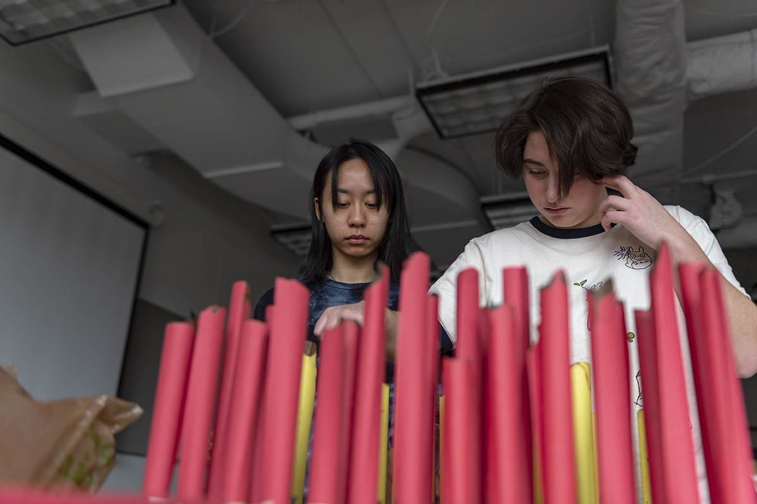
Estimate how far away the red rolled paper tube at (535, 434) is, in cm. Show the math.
Opposite edges: (532, 345), (540, 503)
Physical span: about 9.9 cm
Span in pixels = sqrt((540 - 532)^2 + (503 - 345)^2) = 158 px
Focal length: about 600 px
Depth = focal length * physical span / span in pixels = 600 * 9.9 / 158 = 37.6 cm
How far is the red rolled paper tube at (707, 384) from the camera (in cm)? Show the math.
Opposite edges: (693, 265), (726, 502)
Physical span: about 14.7 cm
Span in pixels = sqrt((726 - 693)^2 + (502 - 265)^2) = 239 px
Depth = focal length * physical span / span in pixels = 600 * 14.7 / 239 = 36.9 cm
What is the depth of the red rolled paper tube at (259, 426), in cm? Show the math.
Opposite edges: (264, 366), (259, 502)
Physical span: about 9.2 cm
Span in pixels = sqrt((264 - 259)^2 + (502 - 366)^2) = 136 px
Depth = focal length * physical span / span in pixels = 600 * 9.2 / 136 = 40.6 cm
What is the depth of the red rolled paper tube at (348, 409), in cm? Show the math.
Opposite edges: (348, 320), (346, 501)
Physical span: about 12.1 cm
Span in pixels = sqrt((348 - 346)^2 + (501 - 320)^2) = 181 px
Depth = focal length * physical span / span in pixels = 600 * 12.1 / 181 = 40.1 cm
